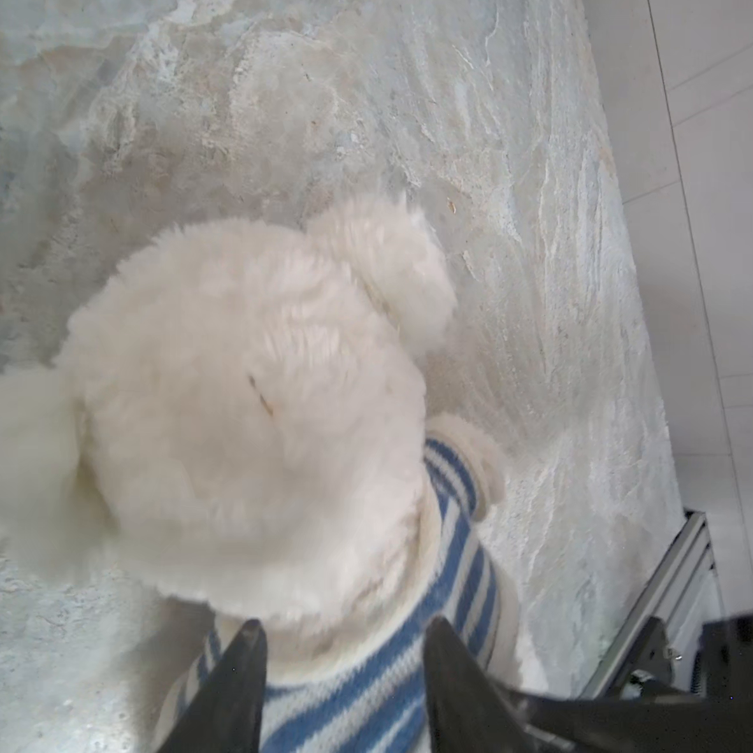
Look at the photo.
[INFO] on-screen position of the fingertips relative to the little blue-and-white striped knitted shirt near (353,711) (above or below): above
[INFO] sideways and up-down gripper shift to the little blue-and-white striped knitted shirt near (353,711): 0.4 cm right, then 5.2 cm down
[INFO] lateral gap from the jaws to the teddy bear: 3.1 cm left
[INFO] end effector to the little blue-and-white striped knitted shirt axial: 1.5 cm
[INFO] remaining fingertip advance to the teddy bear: 3.4 cm
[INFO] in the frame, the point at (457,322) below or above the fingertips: above
